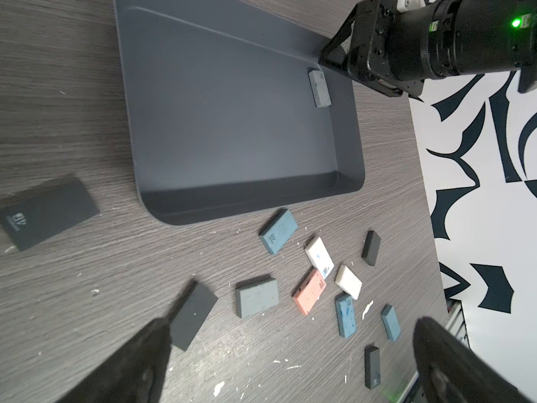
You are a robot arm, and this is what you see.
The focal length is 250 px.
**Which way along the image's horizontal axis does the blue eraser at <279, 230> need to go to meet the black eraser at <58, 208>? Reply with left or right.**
left

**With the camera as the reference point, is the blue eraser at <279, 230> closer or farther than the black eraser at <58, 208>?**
farther

